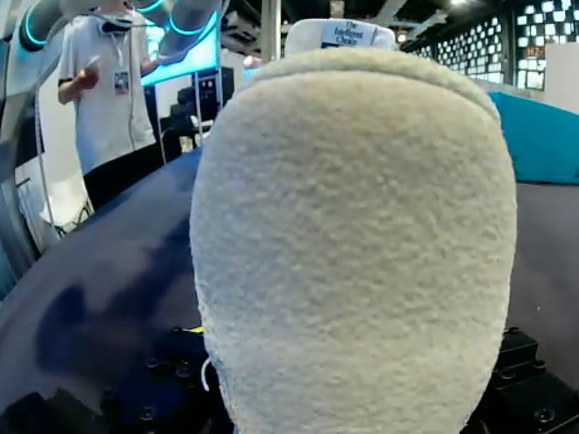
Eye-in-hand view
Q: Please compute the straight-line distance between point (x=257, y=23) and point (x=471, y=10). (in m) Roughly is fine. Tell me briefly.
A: Somewhere around 5.5 m.
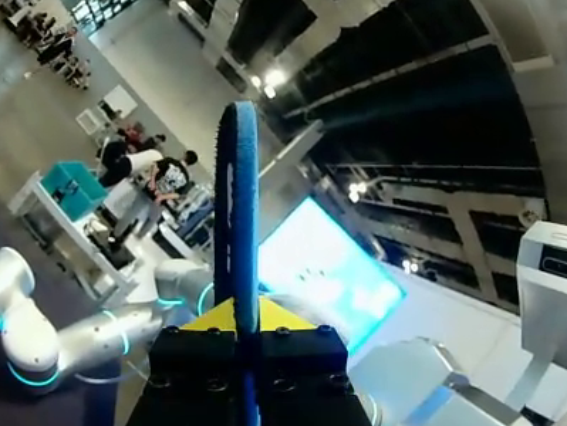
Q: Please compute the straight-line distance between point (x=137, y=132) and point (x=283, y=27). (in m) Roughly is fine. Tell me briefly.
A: Somewhere around 4.0 m.
